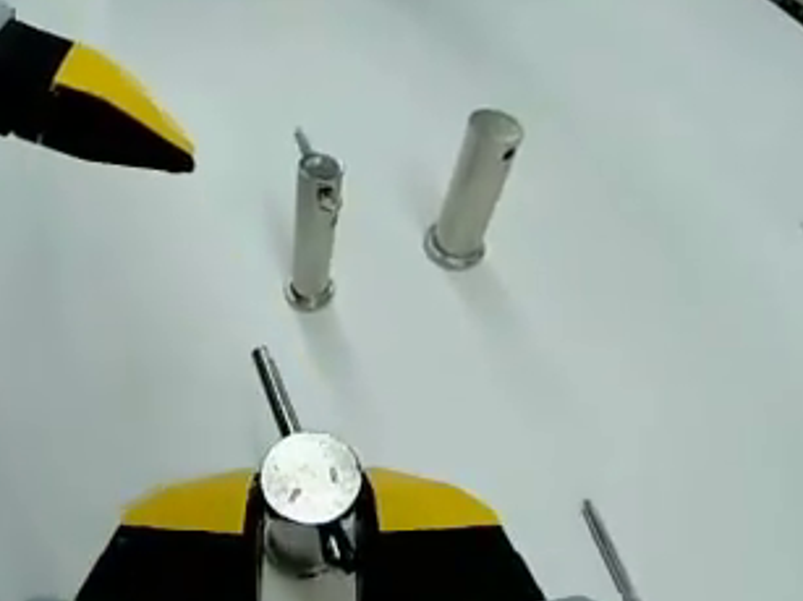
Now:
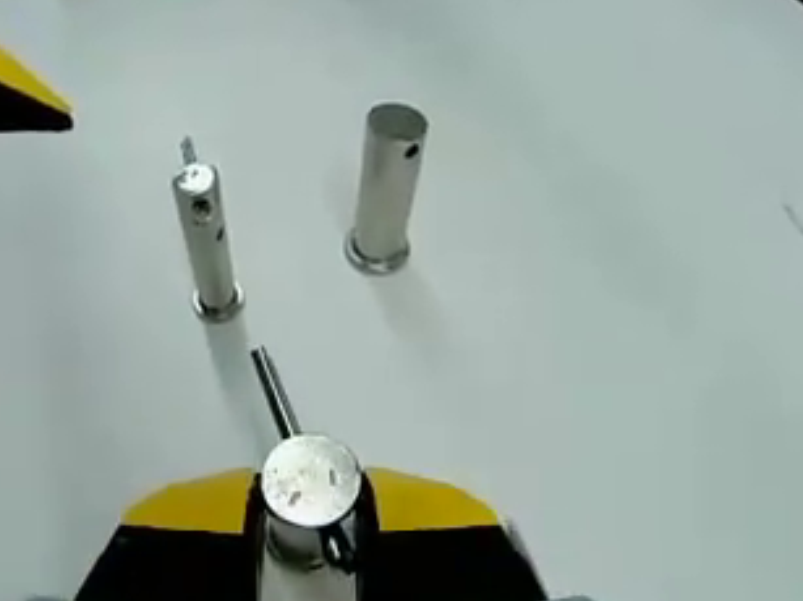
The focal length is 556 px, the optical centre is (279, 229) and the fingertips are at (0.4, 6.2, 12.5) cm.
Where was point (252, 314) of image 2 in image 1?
[340, 304]
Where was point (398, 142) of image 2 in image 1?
[497, 145]
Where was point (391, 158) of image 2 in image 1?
[487, 160]
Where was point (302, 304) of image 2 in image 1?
[389, 296]
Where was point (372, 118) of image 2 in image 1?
[473, 122]
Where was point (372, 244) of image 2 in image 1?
[453, 241]
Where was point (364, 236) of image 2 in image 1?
[446, 233]
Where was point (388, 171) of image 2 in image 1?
[481, 172]
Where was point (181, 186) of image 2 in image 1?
[304, 173]
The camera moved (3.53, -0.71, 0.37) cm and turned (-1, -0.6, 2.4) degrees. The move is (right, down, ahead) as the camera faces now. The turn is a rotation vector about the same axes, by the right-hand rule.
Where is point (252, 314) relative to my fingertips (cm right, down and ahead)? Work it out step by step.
Same point in image 1: (340, 304)
Lens distortion: small
Corrected for the turn = (340, 304) rotated by (1, 0.6, -2.4) degrees = (349, 291)
Disparity in x = 349 - 252 = 97 px
Pixels from centre = 349 - 279 = 70 px
Depth = (focal length * move right - pixels from centre * move ahead) / disparity = (556 * 3.53 - 70 * 0.37) / 97 = (1962.68 - 25.9) / 97 = 1936.78 / 97 = 20.0 cm
Right of the camera = (x - centre x) * depth / focal length = (252 - 279) * 20.0 / 556 = -1.0 cm
Down from the camera = (y - centre y) * depth / focal length = (314 - 229) * 20.0 / 556 = 3.1 cm
Offset = (right, down, depth) - fingertips = (-1.0, 3.1, 20.0) - (0.4, 6.2, 12.5) = (-1.4, -3.1, 7.5) cm
Would closing now pinch that exact spot? no
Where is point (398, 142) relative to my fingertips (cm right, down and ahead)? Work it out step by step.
Same point in image 1: (497, 145)
Lens distortion: too large to triangulate
Estimated depth ≈ 16.7 cm
Right of the camera ≈ 3.7 cm
Down from the camera ≈ -2.7 cm
Offset = (right, down, depth) - fingertips = (3.7, -2.7, 16.7) - (0.4, 6.2, 12.5) = (3.3, -8.9, 4.2) cm
Would closing now pinch that exact spot? no
